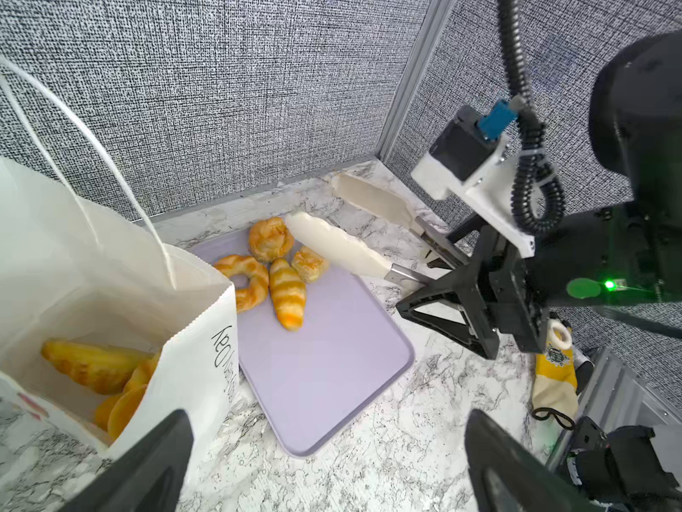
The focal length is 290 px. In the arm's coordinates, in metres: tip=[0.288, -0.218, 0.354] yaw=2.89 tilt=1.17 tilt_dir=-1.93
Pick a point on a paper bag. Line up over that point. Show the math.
Paper bag: pixel (14, 247)
Where the gripper would land: (257, 492)
Gap right in the picture: about -0.248 m
Gap up in the picture: about 0.155 m
Picture right, in the arm's axes = (cos(yaw), sin(yaw)) = (cos(2.89), sin(2.89)) = (-0.969, 0.249)
Picture up, in the arm's axes = (-sin(yaw), cos(yaw)) = (-0.249, -0.969)
Move = gap right * picture right + gap up * picture up = -0.248 * (-0.969, 0.249) + 0.155 * (-0.249, -0.969) = (0.202, -0.212) m
New position = tip + move = (0.288, -0.218) + (0.202, -0.212) = (0.490, -0.430) m
Distance to move = sqrt(0.202^2 + (-0.212)^2) = 0.293 m
Lined up before the move (within 0.02 m)? 0.293 >= 0.02, so no
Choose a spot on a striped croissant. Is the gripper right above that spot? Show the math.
Striped croissant: pixel (286, 292)
Where the gripper would land: (257, 492)
Gap right in the picture: about 0.013 m
Gap up in the picture: about 0.252 m
Picture right, in the arm's axes = (cos(yaw), sin(yaw)) = (cos(2.89), sin(2.89)) = (-0.969, 0.249)
Picture up, in the arm's axes = (-sin(yaw), cos(yaw)) = (-0.249, -0.969)
Move = gap right * picture right + gap up * picture up = 0.013 * (-0.969, 0.249) + 0.252 * (-0.249, -0.969) = (-0.075, -0.241) m
New position = tip + move = (0.288, -0.218) + (-0.075, -0.241) = (0.213, -0.459) m
Distance to move = sqrt((-0.075)^2 + (-0.241)^2) = 0.252 m
Lined up (within 0.02 m)? 0.252 >= 0.02, so no
